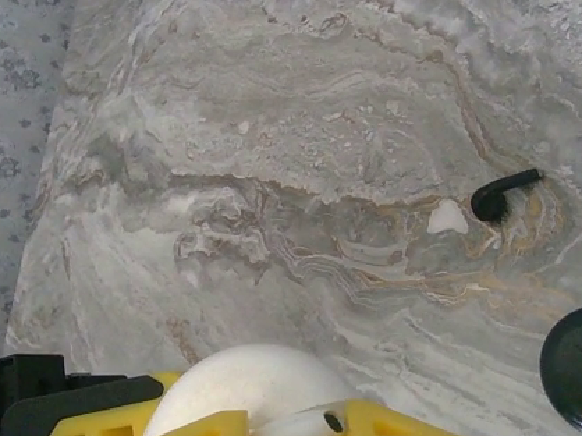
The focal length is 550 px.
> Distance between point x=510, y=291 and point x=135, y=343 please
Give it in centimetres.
29.6 centimetres
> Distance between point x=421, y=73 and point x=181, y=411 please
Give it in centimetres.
24.8 centimetres
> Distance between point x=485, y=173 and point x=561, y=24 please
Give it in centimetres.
7.6 centimetres
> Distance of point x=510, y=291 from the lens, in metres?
0.239 metres
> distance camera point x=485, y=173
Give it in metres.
0.260 metres
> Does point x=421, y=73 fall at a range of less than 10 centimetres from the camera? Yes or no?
no
